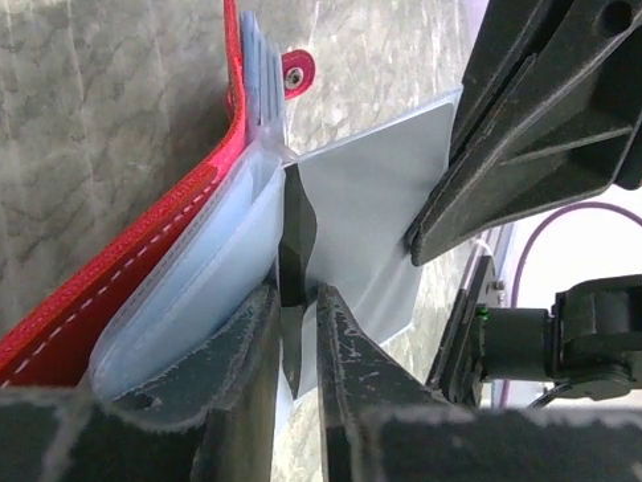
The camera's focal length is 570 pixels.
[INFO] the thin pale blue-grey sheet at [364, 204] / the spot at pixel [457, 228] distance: 3.3 centimetres
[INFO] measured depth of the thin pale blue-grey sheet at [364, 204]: 14.9 centimetres
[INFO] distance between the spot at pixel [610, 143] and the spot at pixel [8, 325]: 18.1 centimetres
